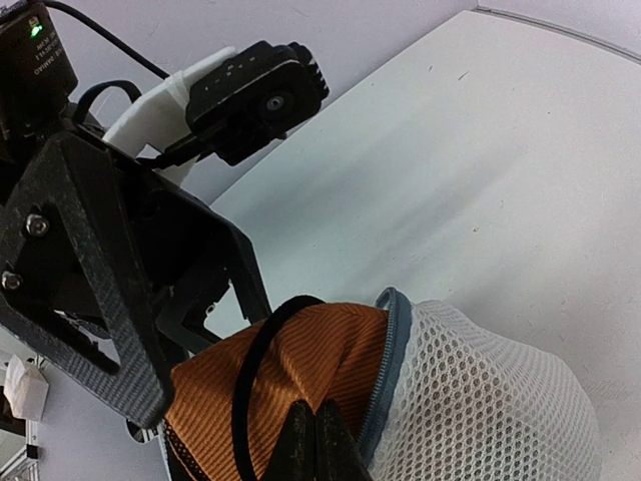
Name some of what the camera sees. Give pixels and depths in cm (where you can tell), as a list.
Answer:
- orange-brown black-strapped bra (300, 361): 9.4 cm
- white mesh laundry bag (491, 401)

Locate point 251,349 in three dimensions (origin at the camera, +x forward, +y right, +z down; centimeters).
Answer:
(10.2, -1.9, 3.3)

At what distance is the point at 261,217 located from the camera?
46.9 cm

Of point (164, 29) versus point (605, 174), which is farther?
point (164, 29)

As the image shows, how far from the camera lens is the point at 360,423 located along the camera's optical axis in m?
0.092

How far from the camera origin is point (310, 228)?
1.347 feet

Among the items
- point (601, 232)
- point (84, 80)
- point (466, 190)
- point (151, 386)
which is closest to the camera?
point (151, 386)

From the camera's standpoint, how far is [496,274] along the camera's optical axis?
0.894 feet

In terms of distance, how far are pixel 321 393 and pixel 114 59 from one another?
0.498 m

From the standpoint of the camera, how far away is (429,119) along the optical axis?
41.0 centimetres

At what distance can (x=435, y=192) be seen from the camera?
348mm

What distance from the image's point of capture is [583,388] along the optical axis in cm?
18.8

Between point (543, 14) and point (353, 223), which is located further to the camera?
point (543, 14)

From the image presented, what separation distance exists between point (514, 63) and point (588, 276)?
32.8 centimetres

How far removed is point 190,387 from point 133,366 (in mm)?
34

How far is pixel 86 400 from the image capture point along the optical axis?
17.65 inches

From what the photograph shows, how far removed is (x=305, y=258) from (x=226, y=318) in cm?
11.9

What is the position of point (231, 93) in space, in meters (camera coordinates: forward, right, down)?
(0.120, -0.031, -0.056)
